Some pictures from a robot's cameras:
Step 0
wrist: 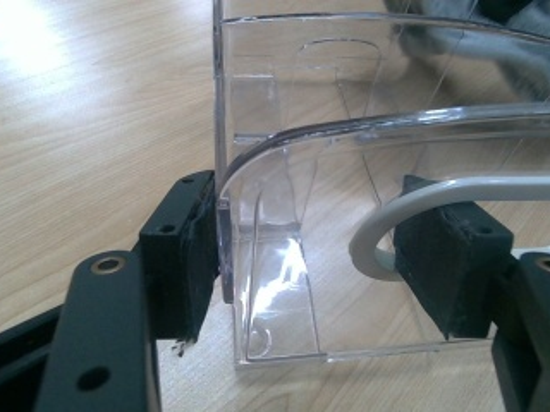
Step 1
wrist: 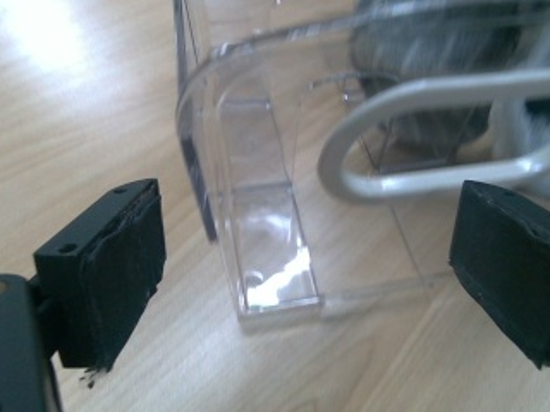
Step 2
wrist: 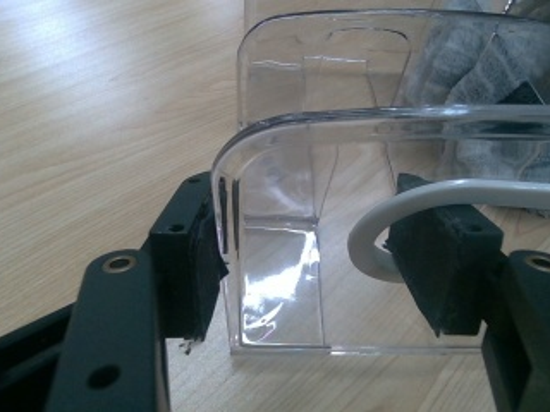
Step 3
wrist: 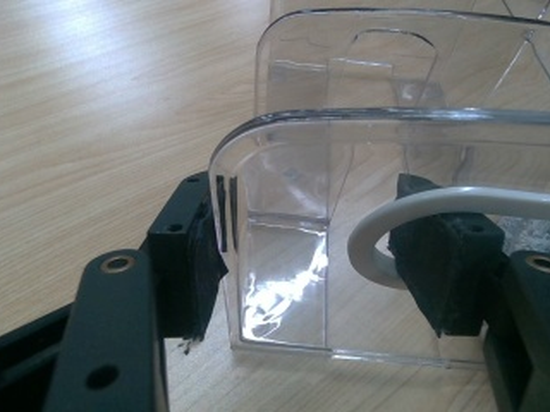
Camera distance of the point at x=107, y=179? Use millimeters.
233 mm
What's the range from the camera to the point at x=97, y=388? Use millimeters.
51 mm
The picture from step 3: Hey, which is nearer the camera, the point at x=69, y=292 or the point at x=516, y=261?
the point at x=516, y=261
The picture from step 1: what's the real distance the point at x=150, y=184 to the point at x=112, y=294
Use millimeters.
29 mm
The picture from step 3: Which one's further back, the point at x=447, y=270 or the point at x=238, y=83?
the point at x=238, y=83
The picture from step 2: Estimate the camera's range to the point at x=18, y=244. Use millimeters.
206 mm
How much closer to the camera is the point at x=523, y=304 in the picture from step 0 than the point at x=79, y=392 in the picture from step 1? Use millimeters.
96 mm
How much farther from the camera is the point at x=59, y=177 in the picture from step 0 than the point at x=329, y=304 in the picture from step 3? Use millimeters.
40 mm
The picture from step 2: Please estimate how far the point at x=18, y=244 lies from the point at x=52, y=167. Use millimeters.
57 mm
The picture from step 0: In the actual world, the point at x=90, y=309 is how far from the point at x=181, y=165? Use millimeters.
192 mm
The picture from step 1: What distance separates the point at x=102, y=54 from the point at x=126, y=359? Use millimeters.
249 mm
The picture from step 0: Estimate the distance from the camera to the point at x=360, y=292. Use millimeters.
200 mm
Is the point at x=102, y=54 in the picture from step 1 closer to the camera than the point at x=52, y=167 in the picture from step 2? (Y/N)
N
